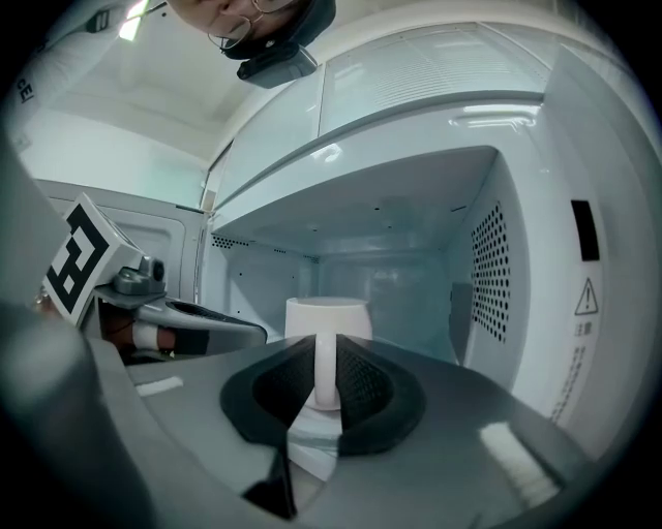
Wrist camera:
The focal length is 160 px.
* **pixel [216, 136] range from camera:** 6.2 ft
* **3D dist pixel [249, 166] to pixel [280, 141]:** 1.1 ft
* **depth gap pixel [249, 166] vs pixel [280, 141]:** 0.6 ft
